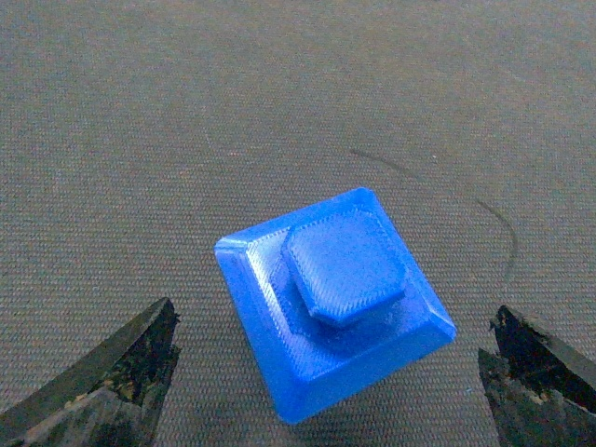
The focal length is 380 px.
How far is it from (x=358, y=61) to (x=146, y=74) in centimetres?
13.1

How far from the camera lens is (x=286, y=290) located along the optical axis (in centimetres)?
9.4

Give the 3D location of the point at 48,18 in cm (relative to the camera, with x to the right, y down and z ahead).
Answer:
(-16.4, -13.7, 24.0)

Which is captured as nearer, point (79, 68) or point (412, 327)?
point (412, 327)

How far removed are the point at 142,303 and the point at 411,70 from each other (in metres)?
0.21

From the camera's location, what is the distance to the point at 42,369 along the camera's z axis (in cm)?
14.2

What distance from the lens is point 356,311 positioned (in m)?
0.08

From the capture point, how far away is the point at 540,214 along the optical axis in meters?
0.20

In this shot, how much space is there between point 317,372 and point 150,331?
3.9 centimetres

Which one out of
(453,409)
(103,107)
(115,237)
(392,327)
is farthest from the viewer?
(103,107)

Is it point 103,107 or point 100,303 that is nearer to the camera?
point 100,303

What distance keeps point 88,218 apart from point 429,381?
165 mm

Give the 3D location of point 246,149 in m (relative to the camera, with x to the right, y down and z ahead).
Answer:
(-0.032, -0.044, 0.199)

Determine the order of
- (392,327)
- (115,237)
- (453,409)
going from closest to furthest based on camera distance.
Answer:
(392,327)
(453,409)
(115,237)

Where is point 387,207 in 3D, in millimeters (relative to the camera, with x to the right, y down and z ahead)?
(41, -13, 190)

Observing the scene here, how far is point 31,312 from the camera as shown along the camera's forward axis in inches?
5.93

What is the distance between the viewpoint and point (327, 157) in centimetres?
20.1

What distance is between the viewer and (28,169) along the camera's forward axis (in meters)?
0.18

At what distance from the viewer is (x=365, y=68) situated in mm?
243

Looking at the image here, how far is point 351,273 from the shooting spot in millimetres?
82

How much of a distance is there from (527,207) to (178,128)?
0.19 metres

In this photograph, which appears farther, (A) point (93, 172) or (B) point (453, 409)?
(A) point (93, 172)

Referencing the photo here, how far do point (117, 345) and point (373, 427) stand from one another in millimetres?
100
